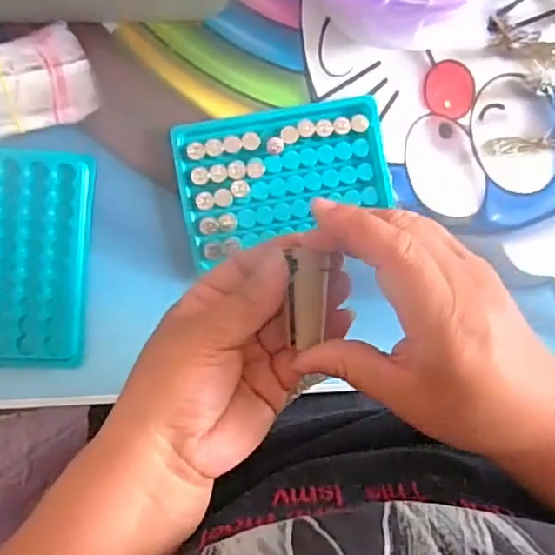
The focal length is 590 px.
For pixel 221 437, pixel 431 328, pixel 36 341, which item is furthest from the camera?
pixel 36 341

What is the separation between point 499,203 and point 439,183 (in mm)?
44

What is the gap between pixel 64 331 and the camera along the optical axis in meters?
0.356

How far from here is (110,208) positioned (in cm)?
36.8

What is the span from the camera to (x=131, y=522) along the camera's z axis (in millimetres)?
255

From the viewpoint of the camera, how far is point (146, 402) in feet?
0.866

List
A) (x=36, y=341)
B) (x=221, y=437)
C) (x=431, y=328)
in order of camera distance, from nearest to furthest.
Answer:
(x=431, y=328)
(x=221, y=437)
(x=36, y=341)

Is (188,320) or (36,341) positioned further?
(36,341)

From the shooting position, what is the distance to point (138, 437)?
0.259 metres

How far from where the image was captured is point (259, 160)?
36.5 centimetres

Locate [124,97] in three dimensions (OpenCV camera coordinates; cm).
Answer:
(-9.6, -11.3, 36.4)

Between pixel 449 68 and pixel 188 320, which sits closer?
pixel 188 320

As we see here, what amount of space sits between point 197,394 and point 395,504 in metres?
0.098

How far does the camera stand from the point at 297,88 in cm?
37.5

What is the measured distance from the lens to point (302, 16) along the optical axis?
0.370m

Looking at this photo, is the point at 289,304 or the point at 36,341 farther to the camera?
the point at 36,341

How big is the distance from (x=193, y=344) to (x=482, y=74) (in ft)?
0.873

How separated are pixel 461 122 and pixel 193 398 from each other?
255 mm

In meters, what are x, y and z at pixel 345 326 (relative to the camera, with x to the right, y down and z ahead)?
(0.035, 0.025, 0.303)

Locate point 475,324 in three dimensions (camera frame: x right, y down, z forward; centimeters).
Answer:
(7.9, 1.9, 23.5)

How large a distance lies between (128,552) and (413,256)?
0.173 meters

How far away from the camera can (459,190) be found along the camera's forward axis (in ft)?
1.271
